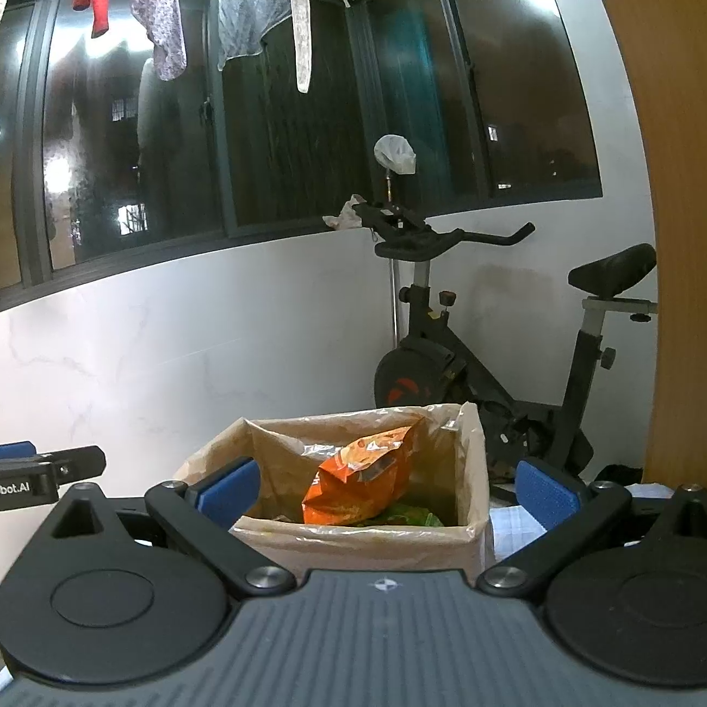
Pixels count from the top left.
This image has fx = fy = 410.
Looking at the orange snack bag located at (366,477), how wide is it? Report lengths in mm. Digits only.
76
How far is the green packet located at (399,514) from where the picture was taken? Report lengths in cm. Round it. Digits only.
40
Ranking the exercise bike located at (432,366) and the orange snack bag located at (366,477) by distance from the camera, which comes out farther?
exercise bike
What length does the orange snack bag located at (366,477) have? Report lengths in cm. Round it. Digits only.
11
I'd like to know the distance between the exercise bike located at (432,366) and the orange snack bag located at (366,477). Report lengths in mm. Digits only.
963
